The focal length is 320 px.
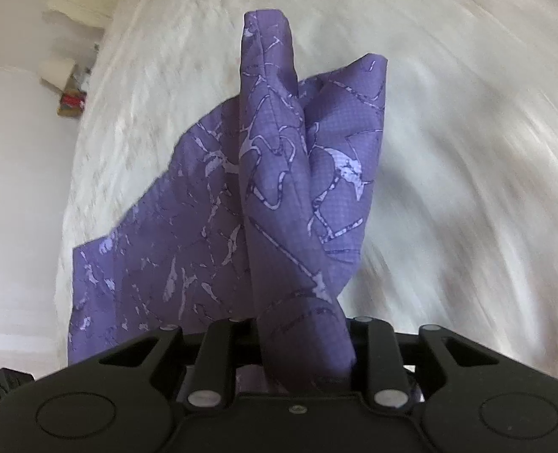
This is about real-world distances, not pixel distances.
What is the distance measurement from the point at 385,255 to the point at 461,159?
0.072 m

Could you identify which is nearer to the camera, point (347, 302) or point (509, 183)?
point (509, 183)

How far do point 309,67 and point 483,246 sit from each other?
192mm

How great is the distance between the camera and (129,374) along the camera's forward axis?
6.2 cm

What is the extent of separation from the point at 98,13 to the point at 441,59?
5.840ft

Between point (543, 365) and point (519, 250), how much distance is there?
0.204ft

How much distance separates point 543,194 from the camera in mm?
117

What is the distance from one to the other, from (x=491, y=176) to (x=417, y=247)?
0.058 meters

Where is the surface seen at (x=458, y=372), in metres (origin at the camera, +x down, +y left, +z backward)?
(0.034, -0.041, -0.059)

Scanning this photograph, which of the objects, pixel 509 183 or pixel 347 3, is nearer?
pixel 509 183

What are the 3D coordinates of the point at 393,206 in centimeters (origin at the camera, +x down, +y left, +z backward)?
(-1.2, -6.8, -17.9)

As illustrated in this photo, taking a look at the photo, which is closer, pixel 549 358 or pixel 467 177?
pixel 549 358

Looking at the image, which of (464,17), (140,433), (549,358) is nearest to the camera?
(140,433)

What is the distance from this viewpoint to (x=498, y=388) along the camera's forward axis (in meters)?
0.049

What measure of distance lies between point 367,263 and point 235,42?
29.9 centimetres

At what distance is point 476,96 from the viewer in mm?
146

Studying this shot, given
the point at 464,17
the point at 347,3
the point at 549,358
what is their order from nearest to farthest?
the point at 549,358
the point at 464,17
the point at 347,3

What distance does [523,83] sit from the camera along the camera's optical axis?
12.4 centimetres

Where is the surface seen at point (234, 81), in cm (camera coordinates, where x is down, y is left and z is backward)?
(-15.7, 5.0, -31.3)

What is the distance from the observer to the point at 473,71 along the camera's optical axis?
0.147 m

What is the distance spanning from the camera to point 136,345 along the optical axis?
0.084 m

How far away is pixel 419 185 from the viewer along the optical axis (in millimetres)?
169

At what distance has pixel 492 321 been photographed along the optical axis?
12.9cm
